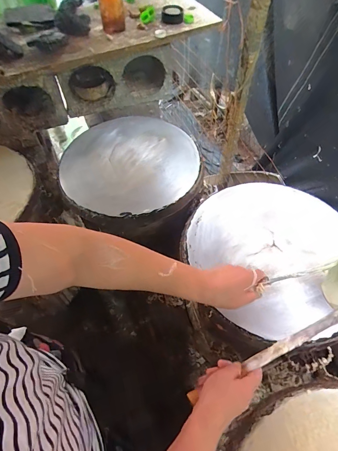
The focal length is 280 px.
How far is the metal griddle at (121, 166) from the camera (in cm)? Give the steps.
Opposite edges: (58, 166), (200, 166)
Physical span ≈ 38.7 cm
Span in the image = 200 − 58 = 142 px
Depth = focal length × physical span ÷ span in the image = 280 × 38.7 ÷ 142 = 76.3 cm
